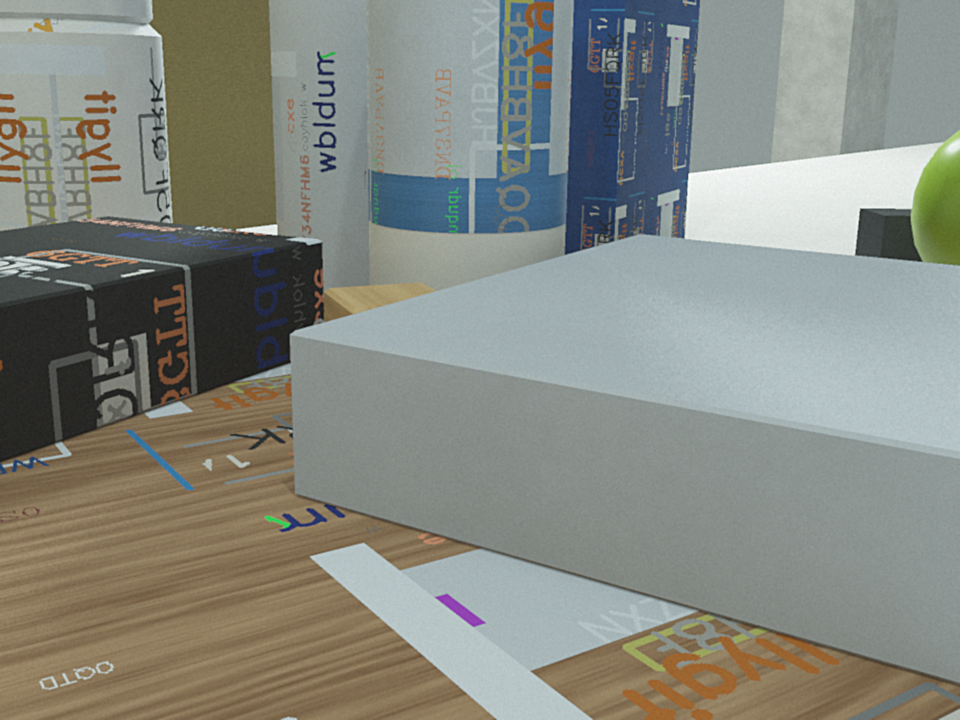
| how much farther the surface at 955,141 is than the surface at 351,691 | 249 millimetres. |
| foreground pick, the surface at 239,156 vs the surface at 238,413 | The surface at 238,413. |
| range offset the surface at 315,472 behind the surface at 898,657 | 56 millimetres. |
